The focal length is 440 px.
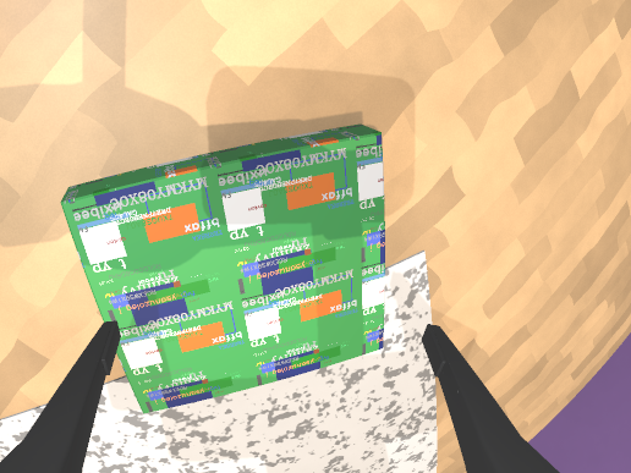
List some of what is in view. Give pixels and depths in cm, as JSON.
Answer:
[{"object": "box", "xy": [239, 263], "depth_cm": 18.3}]

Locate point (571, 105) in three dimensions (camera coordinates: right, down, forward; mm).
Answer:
(171, -84, 249)

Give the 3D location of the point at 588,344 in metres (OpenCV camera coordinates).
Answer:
(0.287, 0.106, 0.388)

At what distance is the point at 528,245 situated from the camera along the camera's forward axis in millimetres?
282

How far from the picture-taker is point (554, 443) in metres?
0.48

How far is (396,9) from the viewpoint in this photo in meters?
0.18

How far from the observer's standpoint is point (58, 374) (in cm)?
19.8

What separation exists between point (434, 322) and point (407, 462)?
157mm

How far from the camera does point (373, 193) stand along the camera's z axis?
0.19m

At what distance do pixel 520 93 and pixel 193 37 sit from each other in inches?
7.17

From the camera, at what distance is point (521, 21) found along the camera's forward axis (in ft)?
0.69

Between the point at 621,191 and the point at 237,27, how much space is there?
32.5 cm

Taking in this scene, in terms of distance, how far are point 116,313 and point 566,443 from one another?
1.862ft

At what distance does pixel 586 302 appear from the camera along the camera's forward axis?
349mm

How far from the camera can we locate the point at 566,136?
25.7 centimetres
